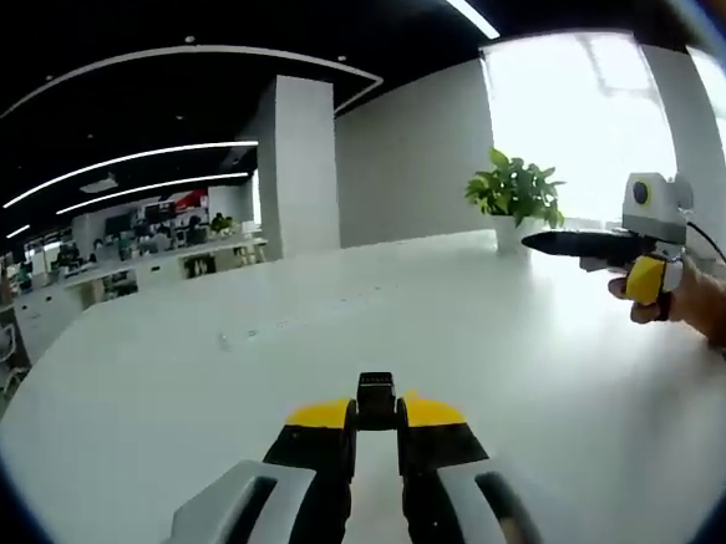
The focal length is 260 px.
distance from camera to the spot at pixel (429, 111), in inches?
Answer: 94.1 in
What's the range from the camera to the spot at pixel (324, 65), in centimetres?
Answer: 217.6 cm
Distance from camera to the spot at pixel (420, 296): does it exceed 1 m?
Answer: no
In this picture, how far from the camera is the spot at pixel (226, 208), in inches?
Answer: 202.6 in
